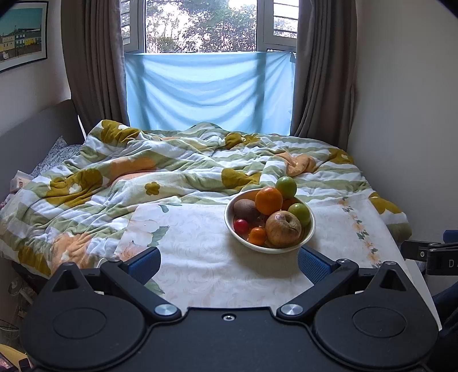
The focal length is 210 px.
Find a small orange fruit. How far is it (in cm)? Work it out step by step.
Pixel: (269, 199)
Endpoints: (256, 206), (281, 194)
Apparent size = sqrt((281 - 256)^2 + (206 - 194)^2) = 28 px
Real size ≈ 5.8 cm
Distance from the camera = focal length * real size / apparent size = 210 * 5.8 / 28 = 43.5 cm
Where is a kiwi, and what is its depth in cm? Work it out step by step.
Pixel: (245, 209)
Endpoints: (240, 199), (251, 221)
Apparent size = sqrt((251 - 240)^2 + (221 - 199)^2) = 25 px
Real size ≈ 5.5 cm
Distance from the camera = focal length * real size / apparent size = 210 * 5.5 / 25 = 46.2 cm
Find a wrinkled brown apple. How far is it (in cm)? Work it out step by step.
Pixel: (283, 227)
Endpoints: (278, 211), (288, 246)
Apparent size = sqrt((288 - 278)^2 + (246 - 211)^2) = 36 px
Real size ≈ 6.8 cm
Distance from the camera = focal length * real size / apparent size = 210 * 6.8 / 36 = 39.7 cm
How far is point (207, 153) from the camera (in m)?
1.145
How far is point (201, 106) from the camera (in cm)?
149.8
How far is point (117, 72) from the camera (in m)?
1.123
